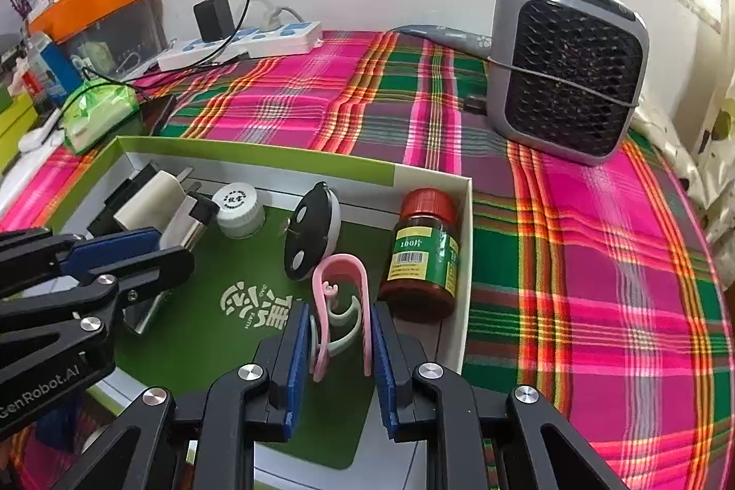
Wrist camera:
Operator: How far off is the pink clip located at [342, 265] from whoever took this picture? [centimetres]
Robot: Maybe 12.7 cm.
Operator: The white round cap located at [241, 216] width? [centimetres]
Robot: I'd put it at 2.4 cm.
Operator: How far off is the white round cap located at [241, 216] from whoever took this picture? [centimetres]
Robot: 15.6 cm from the camera.
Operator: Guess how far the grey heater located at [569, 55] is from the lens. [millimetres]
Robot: It's 137 mm away.
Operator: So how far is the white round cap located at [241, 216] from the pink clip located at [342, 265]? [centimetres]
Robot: Estimated: 6.1 cm.
